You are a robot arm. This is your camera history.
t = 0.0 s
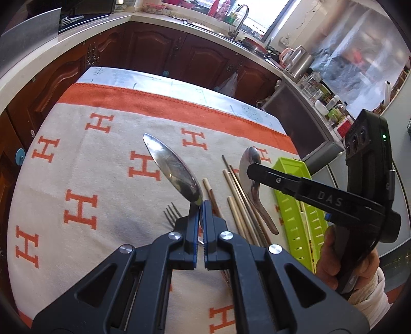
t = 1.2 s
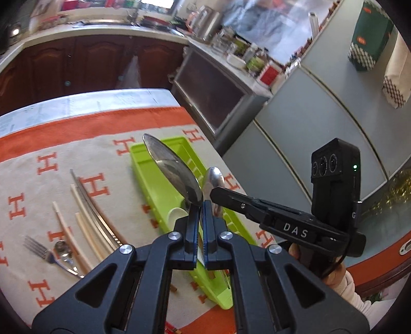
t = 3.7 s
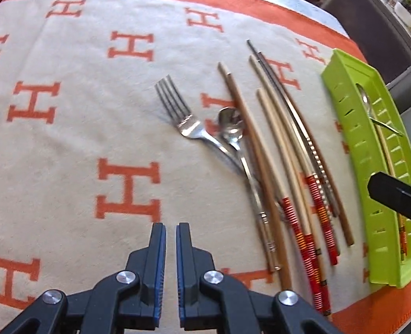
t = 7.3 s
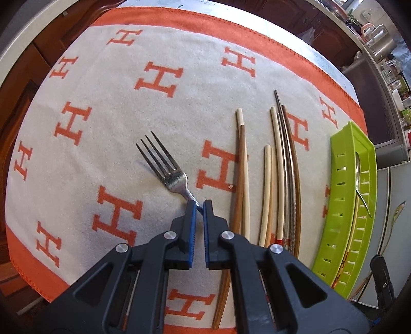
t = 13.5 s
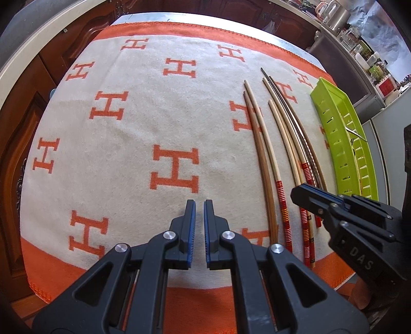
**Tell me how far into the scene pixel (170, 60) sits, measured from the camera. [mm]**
The picture puts pixel (170, 60) at a depth of 201 millimeters.

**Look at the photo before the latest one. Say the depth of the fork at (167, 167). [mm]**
Along the camera's viewing axis, the fork at (167, 167) is 138 millimeters out.

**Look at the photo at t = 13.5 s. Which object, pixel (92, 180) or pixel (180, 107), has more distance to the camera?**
When pixel (92, 180) and pixel (180, 107) are compared by camera distance, the farther is pixel (180, 107).

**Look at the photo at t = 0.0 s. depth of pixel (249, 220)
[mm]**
Pixel (249, 220) is at a depth of 235 millimeters.

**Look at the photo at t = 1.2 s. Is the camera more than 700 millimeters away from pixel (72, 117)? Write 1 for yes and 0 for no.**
0

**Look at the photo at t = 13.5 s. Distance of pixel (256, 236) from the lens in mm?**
The camera sees pixel (256, 236) at a depth of 142 millimeters.

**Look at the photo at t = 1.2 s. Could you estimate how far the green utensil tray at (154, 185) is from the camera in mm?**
Along the camera's viewing axis, the green utensil tray at (154, 185) is 284 millimeters out.

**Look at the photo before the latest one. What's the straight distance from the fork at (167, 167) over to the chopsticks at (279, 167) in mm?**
The Euclidean distance from the fork at (167, 167) to the chopsticks at (279, 167) measures 114 millimeters.

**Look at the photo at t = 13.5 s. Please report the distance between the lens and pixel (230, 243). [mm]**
Pixel (230, 243) has a depth from the camera of 72 millimeters.

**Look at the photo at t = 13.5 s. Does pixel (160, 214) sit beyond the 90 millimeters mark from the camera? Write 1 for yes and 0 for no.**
1

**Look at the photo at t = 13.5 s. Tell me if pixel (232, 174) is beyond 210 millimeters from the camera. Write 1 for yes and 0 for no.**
0

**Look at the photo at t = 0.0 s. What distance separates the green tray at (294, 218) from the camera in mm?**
The distance between the lens and the green tray at (294, 218) is 242 millimeters.

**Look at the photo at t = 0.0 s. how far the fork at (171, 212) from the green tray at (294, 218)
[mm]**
The distance separating the fork at (171, 212) and the green tray at (294, 218) is roughly 220 millimeters.

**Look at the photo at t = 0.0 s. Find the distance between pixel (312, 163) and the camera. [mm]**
The depth of pixel (312, 163) is 703 millimeters.

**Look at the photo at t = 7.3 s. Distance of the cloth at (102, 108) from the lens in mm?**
The range from the camera to the cloth at (102, 108) is 137 millimeters.

